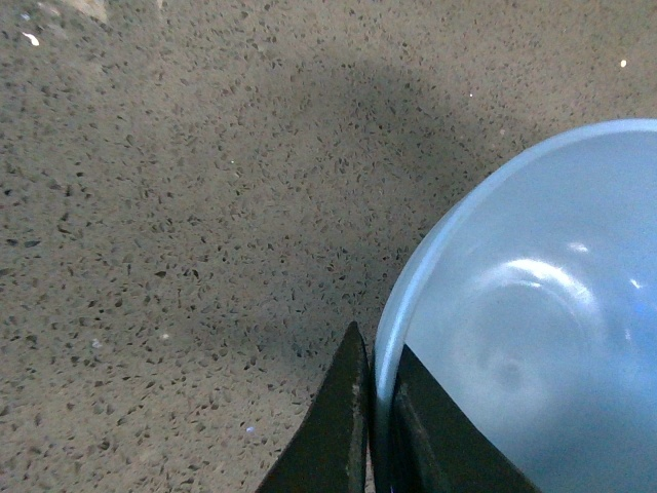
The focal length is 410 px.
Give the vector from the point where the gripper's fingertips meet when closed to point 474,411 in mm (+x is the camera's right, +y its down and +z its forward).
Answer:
(39, 31, 32)

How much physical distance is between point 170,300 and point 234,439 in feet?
0.17

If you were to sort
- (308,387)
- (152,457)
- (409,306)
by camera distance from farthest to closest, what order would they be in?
(308,387) → (152,457) → (409,306)

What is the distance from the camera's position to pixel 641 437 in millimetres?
135

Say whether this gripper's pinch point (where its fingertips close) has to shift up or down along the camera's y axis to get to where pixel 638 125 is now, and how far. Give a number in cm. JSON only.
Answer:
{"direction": "up", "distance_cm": 4.9}

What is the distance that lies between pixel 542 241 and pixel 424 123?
0.09 meters

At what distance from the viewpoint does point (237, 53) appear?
16.6 centimetres

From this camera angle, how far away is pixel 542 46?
234mm

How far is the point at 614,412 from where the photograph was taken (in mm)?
139

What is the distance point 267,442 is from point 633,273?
137 mm

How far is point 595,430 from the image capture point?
0.14 m

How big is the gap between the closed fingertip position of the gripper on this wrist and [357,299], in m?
0.06

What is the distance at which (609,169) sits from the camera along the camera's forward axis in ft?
0.35

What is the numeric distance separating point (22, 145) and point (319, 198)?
0.339 feet

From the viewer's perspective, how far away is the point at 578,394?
14.1 cm

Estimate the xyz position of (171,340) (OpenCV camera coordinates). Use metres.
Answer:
(-0.053, 0.030, 0.138)

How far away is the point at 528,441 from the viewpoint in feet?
0.45

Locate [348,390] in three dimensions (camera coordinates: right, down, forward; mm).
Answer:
(4, 25, 75)

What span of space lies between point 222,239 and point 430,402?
0.332ft

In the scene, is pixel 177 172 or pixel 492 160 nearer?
pixel 177 172

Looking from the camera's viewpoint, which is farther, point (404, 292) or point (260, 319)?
point (260, 319)

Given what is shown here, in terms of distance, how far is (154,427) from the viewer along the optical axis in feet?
0.43

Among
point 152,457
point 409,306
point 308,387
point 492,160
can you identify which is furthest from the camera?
point 492,160

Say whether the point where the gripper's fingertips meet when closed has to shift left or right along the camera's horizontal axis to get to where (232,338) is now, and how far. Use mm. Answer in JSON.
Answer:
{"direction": "left", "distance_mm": 43}

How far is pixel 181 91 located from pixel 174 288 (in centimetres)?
7.4

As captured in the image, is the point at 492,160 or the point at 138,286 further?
the point at 492,160

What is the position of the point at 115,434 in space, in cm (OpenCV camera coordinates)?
(-6.7, 5.8, 12.8)
